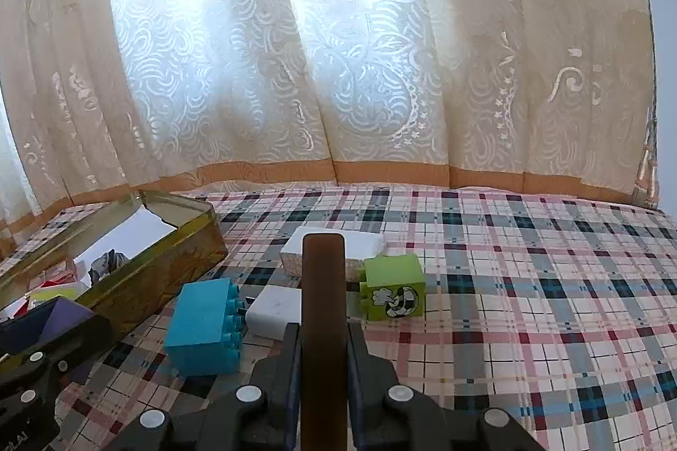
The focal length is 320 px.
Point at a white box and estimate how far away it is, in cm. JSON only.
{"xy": [360, 245], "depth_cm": 24.4}
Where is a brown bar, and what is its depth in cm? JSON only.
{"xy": [323, 429], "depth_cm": 9.3}
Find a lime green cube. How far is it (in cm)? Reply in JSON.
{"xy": [392, 282], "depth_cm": 19.7}
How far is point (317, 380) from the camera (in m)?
0.098
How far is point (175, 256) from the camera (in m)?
0.251
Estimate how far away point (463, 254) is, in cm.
25.9
